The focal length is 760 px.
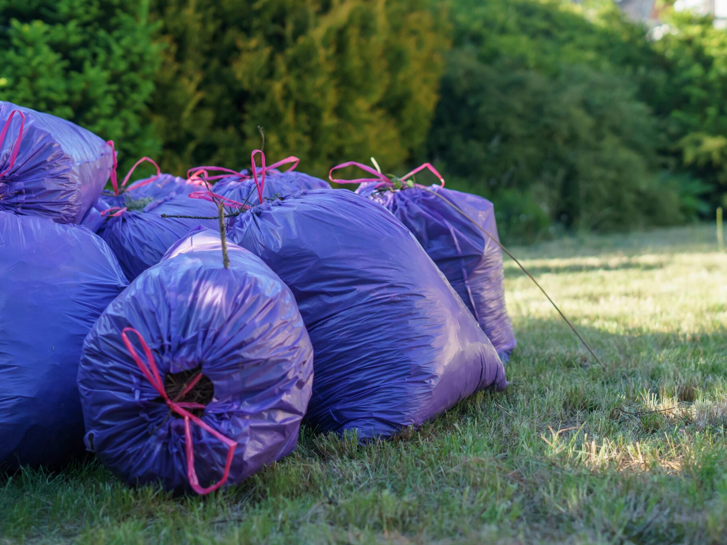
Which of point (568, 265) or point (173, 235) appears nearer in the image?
point (173, 235)

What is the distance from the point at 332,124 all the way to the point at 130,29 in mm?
2188

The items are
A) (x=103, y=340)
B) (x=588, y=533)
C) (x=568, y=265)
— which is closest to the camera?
(x=588, y=533)

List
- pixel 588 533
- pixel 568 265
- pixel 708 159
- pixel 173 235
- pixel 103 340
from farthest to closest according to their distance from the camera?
pixel 708 159 > pixel 568 265 > pixel 173 235 > pixel 103 340 > pixel 588 533

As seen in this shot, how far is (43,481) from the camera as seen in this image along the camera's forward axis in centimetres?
204

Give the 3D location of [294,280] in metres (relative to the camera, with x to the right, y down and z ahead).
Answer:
(-0.21, 0.02, 2.31)

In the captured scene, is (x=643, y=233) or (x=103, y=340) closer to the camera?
(x=103, y=340)

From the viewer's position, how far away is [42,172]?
239cm

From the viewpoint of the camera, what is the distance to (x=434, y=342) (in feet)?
7.49

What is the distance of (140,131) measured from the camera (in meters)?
5.76

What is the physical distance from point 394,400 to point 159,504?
27.9 inches

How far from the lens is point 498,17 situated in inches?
429

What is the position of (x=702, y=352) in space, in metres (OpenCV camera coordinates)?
(1.41, 0.33, 3.09)

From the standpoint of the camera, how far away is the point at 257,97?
6811 mm

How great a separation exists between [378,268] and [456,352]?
36 centimetres

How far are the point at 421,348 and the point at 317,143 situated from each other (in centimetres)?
509

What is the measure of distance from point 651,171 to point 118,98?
7844 mm

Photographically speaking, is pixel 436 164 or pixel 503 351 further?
pixel 436 164

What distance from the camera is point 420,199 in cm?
302

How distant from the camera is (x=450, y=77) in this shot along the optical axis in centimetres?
934

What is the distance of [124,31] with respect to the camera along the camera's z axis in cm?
533

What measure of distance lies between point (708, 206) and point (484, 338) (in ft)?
31.5

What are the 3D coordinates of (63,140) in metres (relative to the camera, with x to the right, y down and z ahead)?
(-0.96, -0.42, 2.47)
